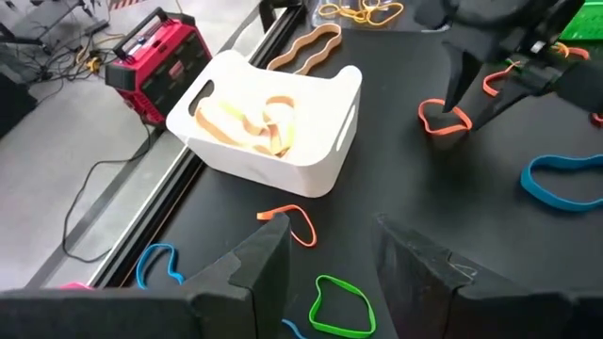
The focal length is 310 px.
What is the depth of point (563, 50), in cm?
38.7
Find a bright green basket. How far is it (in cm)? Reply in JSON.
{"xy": [585, 27], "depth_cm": 38.1}
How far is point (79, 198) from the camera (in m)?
1.548
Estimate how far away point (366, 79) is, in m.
0.432
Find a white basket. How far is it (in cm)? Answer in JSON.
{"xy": [302, 173], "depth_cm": 29.2}
